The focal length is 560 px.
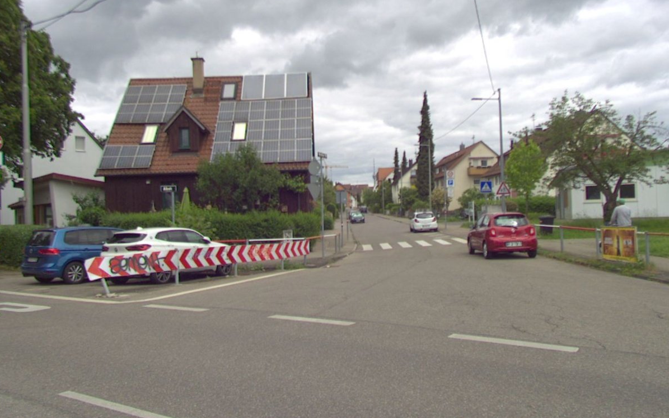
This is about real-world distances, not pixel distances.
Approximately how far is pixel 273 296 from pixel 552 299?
5.21m

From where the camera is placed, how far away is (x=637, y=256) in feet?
45.3

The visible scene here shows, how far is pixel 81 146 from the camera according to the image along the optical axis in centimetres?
5329

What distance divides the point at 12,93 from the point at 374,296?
26711 mm

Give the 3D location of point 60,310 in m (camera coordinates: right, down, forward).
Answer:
(-5.16, 1.86, 10.37)

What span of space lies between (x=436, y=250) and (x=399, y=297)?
1423cm

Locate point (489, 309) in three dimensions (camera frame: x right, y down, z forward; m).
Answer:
(2.44, 1.55, 8.90)

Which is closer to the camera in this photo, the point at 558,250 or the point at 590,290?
the point at 590,290

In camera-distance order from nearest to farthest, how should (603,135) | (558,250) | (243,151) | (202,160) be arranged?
(558,250) → (243,151) → (202,160) → (603,135)

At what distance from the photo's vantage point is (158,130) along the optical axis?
1108 inches

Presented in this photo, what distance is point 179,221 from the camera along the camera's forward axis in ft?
62.9

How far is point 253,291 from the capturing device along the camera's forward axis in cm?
1221

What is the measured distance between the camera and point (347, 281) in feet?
45.0

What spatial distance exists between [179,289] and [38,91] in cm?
2430

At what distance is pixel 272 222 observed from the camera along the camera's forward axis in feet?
77.9

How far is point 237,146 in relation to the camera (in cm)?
2718

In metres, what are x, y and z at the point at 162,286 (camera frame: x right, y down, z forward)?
(-4.46, 1.95, 14.30)

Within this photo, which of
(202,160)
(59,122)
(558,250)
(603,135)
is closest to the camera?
(558,250)

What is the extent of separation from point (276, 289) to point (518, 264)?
7.84m

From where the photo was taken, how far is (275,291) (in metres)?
12.1

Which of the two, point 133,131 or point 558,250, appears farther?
point 133,131

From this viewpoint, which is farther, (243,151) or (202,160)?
(202,160)

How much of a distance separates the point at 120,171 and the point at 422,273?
1712cm
